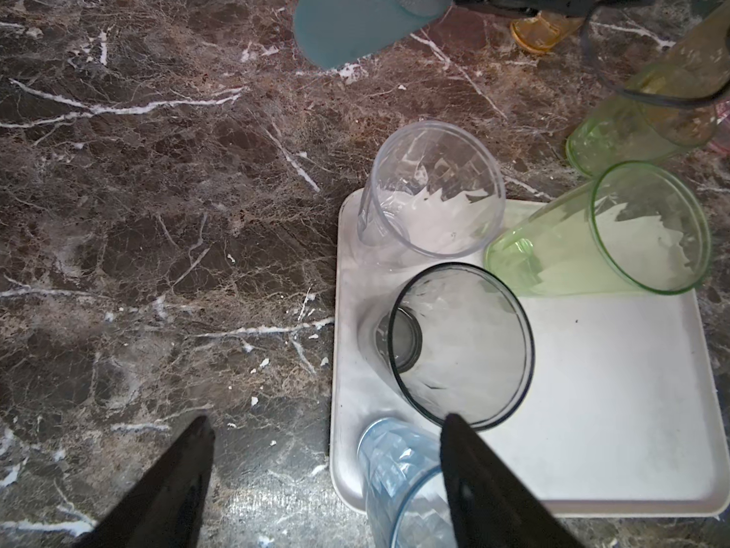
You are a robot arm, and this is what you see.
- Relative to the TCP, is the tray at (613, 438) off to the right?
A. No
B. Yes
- B
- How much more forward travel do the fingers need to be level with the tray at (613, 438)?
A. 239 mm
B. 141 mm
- B
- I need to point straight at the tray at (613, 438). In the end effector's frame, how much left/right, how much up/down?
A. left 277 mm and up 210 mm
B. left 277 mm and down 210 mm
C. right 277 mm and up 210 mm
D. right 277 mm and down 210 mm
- D
